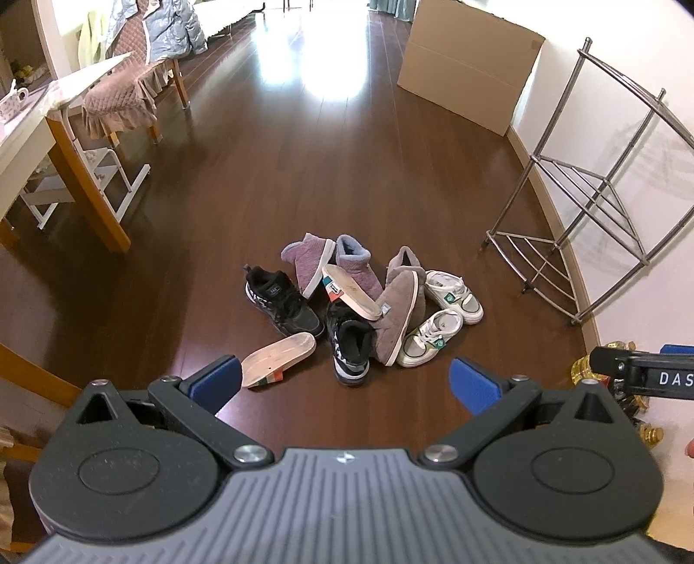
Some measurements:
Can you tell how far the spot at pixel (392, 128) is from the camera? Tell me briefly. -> 1.54 metres, roughly.
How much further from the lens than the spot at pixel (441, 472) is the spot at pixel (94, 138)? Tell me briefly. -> Around 1.17 metres deeper.
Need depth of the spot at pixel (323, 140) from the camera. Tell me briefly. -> Around 1.43 metres.
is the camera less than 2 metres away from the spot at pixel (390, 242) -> Yes.
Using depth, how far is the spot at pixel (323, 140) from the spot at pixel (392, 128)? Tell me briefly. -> About 0.38 metres apart.
